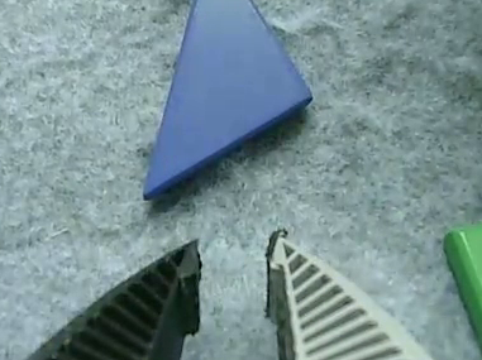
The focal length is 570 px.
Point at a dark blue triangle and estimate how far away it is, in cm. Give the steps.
Location: (237, 86)
Endpoints: (176, 69), (306, 104)
Apparent span = √((306 - 176)² + (104 - 69)²) = 135 px
Physical span ≈ 3.3 cm
Distance = focal length × physical span / apparent span = 570 × 3.3 / 135 = 13.9 cm
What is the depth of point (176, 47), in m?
0.15
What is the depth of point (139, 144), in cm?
14.5
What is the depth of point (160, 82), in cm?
14.7
